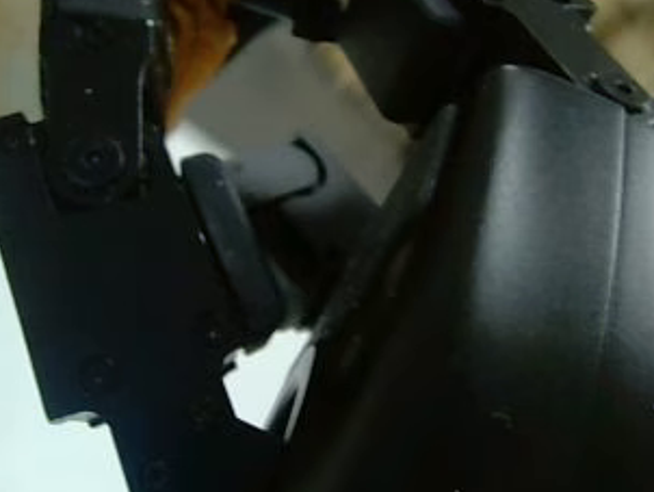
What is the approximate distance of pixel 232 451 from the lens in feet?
0.231

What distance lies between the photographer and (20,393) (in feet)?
1.006

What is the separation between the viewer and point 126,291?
72mm

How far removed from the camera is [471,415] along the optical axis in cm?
5.7
